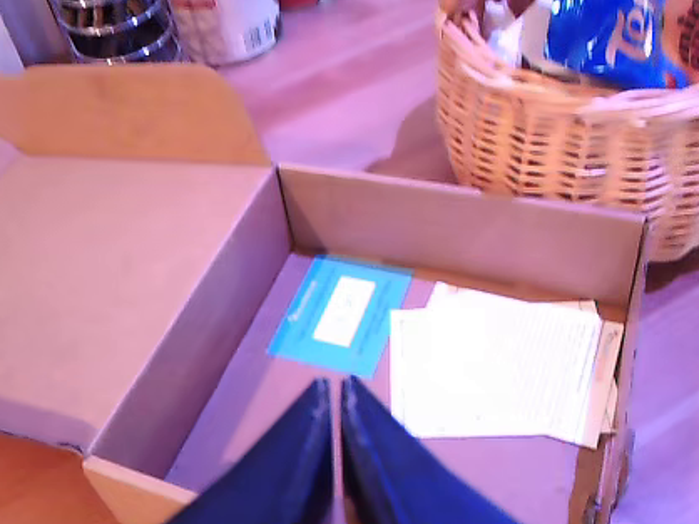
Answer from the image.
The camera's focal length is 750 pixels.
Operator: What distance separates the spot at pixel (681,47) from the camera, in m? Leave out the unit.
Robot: 0.386
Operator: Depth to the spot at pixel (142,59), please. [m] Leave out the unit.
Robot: 0.577
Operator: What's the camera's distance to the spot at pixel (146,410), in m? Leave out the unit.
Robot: 0.344
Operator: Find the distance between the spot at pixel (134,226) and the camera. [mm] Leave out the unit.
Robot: 420
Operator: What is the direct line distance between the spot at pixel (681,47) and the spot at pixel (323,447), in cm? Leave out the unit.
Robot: 34.9
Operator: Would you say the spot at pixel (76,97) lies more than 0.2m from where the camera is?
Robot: Yes
